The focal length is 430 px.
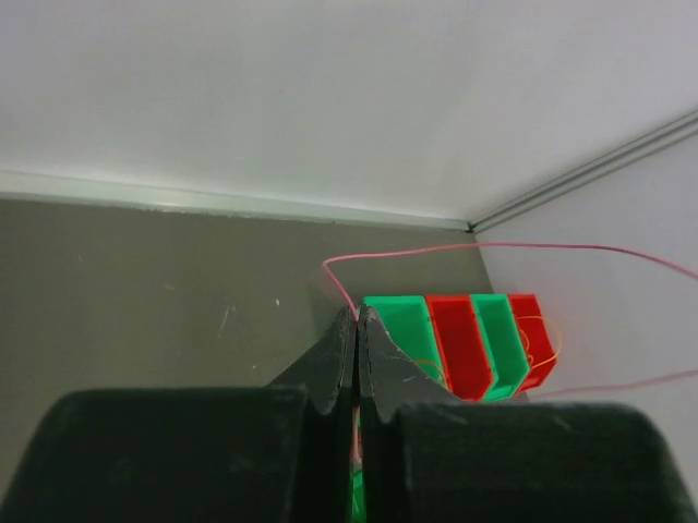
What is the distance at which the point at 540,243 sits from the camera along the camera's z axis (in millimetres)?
895

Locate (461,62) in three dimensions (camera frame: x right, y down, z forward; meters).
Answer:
(0.108, -0.202, 0.428)

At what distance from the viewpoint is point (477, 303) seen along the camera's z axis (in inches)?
28.37

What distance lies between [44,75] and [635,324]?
906 mm

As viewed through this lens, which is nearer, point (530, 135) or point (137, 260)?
point (137, 260)

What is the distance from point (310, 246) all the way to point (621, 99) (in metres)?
0.484

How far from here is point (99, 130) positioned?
0.392 meters

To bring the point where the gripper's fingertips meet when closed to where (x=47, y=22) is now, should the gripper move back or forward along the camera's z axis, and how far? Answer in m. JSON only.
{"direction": "forward", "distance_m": 0.133}

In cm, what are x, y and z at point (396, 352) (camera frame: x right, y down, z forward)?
(1.0, 2.1, 9.9)

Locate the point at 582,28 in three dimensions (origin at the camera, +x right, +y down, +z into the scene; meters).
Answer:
(0.230, -0.235, 0.424)

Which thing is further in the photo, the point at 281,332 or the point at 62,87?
the point at 281,332

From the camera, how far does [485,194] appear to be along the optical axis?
0.838 m

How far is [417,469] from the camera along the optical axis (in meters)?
0.031

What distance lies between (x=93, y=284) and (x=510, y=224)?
80.9cm

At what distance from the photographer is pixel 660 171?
0.740 metres

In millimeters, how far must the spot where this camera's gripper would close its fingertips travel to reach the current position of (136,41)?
294

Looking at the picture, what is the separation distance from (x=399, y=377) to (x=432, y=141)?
531mm

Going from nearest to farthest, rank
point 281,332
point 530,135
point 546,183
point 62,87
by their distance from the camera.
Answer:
point 62,87, point 281,332, point 530,135, point 546,183

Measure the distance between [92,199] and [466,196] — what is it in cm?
61.9

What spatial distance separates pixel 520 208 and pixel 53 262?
825 millimetres

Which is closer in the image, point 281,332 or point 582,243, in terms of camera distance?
point 281,332

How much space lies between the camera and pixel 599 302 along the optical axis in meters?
0.811

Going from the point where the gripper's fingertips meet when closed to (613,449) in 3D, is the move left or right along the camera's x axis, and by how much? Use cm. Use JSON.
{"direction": "right", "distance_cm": 1.8}

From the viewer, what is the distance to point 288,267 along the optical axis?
1.902 feet

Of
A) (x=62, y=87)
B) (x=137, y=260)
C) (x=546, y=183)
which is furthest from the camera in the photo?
(x=546, y=183)

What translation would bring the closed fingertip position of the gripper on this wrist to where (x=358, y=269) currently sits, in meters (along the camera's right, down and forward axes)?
(0.005, -0.007, 0.519)

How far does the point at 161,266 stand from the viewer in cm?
46.6
